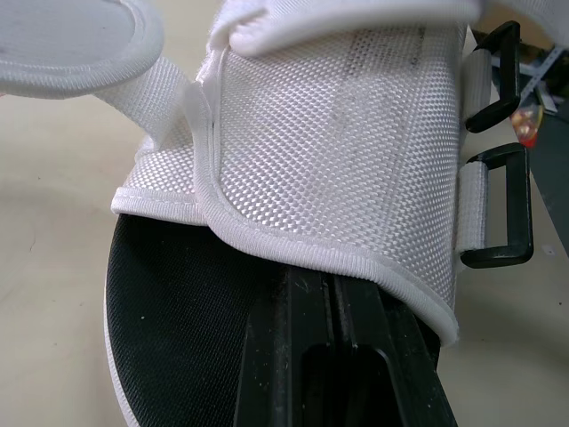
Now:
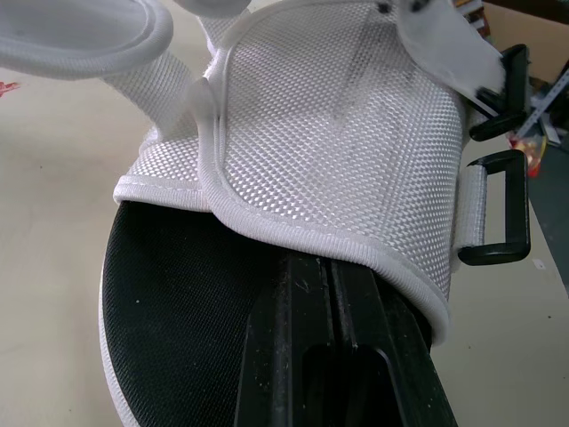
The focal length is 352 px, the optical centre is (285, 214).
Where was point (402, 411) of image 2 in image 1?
on the gripper
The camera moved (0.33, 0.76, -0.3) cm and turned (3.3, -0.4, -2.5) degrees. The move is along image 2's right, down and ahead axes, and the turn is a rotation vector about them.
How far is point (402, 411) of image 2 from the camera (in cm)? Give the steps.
Match in image 1: it moves with the camera, so can't triangulate
Estimated depth ≈ 4.9 cm
